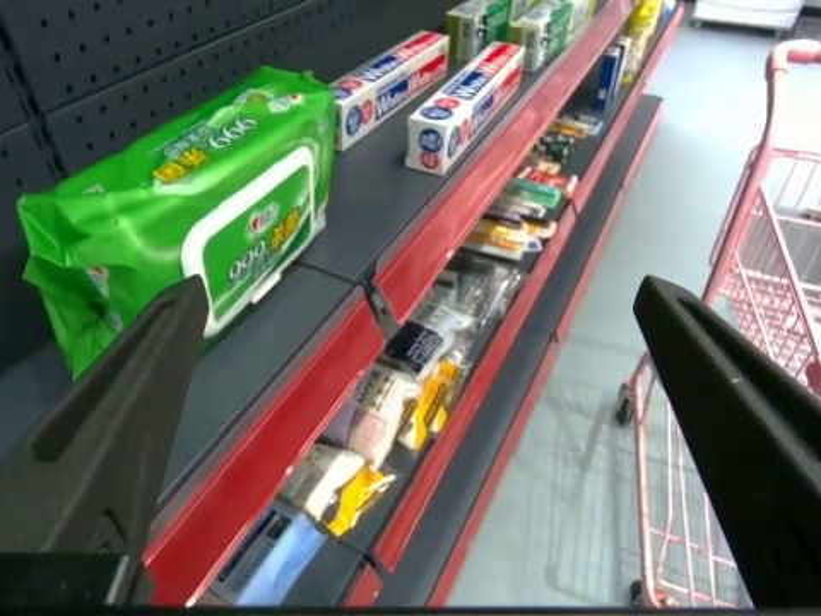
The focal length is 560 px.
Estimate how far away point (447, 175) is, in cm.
46.9
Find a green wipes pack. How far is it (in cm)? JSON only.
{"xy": [202, 204], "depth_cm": 27.4}
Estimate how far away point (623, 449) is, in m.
1.34
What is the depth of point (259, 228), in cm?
31.4
